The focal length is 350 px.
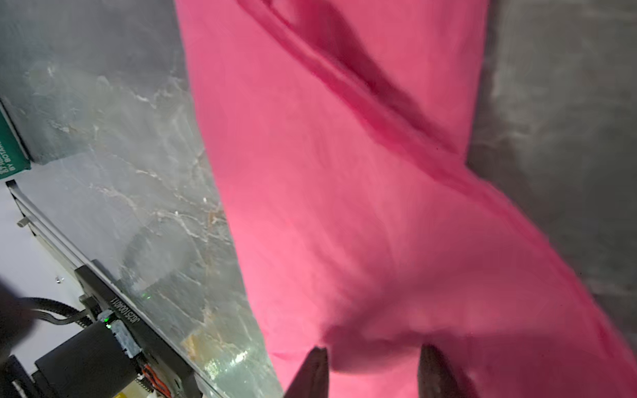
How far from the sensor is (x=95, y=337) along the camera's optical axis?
348mm

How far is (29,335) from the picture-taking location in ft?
0.263

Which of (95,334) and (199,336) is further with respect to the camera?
(95,334)

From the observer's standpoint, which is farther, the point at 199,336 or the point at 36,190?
the point at 36,190

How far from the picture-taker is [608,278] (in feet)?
0.177

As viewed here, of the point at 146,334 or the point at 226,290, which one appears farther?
the point at 146,334

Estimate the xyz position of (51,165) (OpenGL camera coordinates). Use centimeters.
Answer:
(-20.8, 2.7, -31.3)

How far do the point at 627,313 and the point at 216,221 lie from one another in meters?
0.134

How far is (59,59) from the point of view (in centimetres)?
19.0

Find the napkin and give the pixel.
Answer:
(328, 139)

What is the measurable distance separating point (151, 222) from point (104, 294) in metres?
0.211

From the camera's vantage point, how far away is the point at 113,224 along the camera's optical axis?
26.3cm

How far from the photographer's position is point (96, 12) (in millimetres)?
141

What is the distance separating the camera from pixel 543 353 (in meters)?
0.065

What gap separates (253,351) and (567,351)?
0.157 m

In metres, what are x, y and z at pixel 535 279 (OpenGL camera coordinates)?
(0.040, -0.014, -0.060)

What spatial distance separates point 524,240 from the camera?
2.30 inches

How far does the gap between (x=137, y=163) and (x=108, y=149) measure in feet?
0.099
